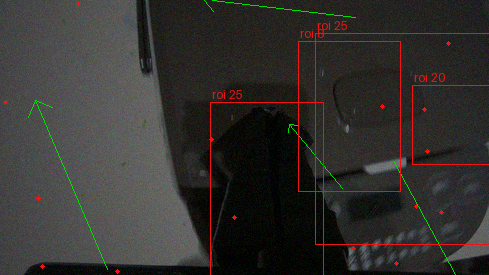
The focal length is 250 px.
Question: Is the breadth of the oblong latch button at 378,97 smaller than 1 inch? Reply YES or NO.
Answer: NO

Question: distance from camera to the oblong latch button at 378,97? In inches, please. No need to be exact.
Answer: 6

